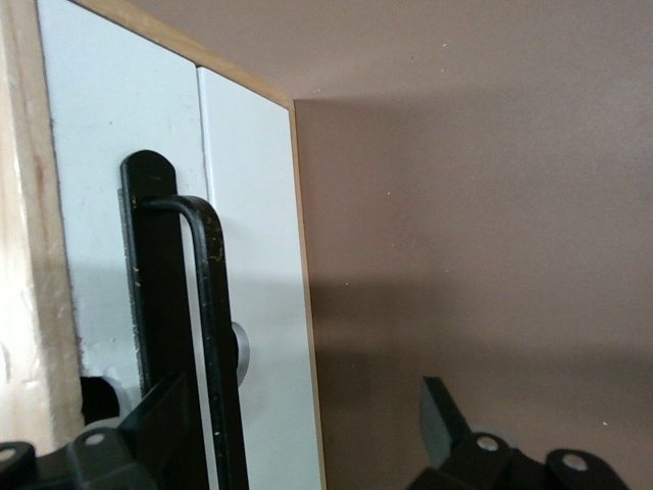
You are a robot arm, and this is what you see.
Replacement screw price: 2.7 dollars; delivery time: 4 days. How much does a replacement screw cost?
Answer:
A replacement screw costs 2.7 dollars.
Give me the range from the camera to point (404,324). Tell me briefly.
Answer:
Depth: 0.295 metres.
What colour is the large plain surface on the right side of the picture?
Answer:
Brown
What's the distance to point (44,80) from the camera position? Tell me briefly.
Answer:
0.134 metres or so.
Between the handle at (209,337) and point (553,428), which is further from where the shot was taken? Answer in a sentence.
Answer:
It would be point (553,428).
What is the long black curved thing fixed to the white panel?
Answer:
A handle
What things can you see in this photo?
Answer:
There is a white panel with wooden edging, a black handle, a plain brown surface, and black gripper parts along the bottom.
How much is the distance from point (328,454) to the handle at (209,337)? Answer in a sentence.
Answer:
That's roughly 0.218 metres.
